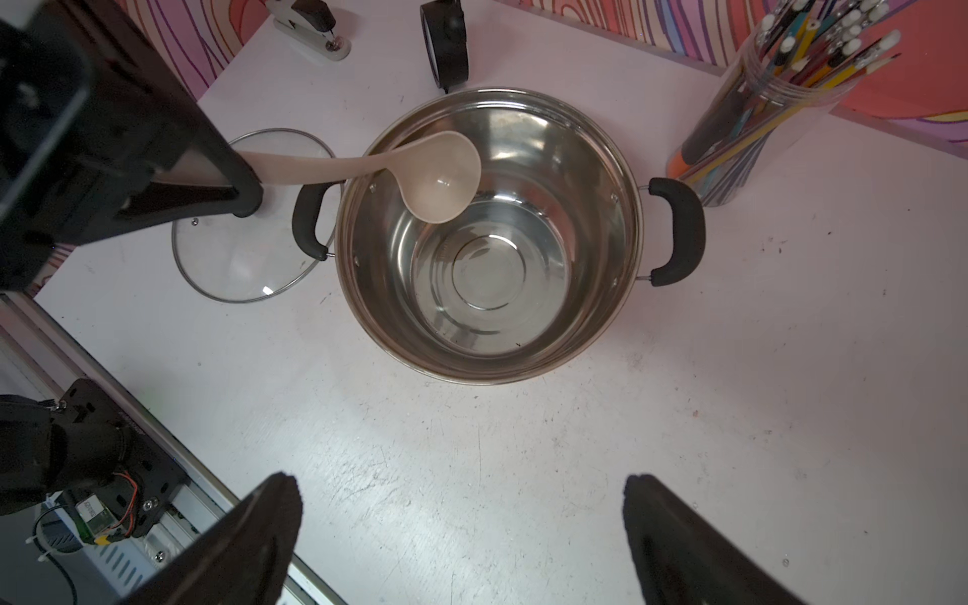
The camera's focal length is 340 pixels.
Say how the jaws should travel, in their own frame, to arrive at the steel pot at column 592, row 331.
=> Go 0.09 m to the right, 0.05 m down and 0.16 m forward.
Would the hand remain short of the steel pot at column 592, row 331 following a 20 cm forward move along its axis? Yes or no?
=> No.
